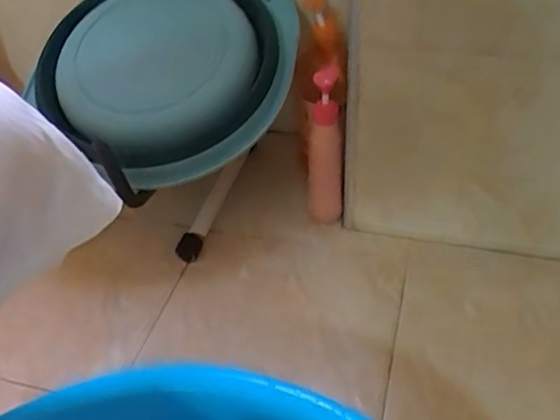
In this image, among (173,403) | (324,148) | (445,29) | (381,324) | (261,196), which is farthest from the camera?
(261,196)

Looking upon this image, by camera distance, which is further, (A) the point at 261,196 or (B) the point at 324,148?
(A) the point at 261,196

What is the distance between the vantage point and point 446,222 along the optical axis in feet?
2.586

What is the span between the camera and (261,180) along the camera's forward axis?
3.040 feet

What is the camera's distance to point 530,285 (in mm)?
745

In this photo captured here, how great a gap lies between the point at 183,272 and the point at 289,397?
376mm

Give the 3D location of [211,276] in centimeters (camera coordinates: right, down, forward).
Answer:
(-9.6, 9.4, 80.2)

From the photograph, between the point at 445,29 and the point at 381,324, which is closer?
the point at 445,29

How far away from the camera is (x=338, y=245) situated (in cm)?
81.5

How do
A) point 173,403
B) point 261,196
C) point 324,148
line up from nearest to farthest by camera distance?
point 173,403, point 324,148, point 261,196

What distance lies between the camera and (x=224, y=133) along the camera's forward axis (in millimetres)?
722

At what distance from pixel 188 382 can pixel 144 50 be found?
1.581 ft

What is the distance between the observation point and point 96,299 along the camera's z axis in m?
0.772

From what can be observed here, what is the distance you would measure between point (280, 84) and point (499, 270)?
1.240ft

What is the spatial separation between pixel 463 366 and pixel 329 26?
0.481 m

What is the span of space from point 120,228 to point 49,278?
133 millimetres

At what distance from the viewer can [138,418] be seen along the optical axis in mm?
464

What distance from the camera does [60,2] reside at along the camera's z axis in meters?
1.011

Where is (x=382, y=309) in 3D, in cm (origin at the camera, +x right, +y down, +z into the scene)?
(12.4, 12.0, 69.2)

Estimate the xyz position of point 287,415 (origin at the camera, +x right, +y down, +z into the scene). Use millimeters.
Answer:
(5, 160, 443)

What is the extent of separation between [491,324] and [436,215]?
0.552ft

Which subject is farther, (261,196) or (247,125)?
(261,196)

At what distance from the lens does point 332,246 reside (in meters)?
0.813
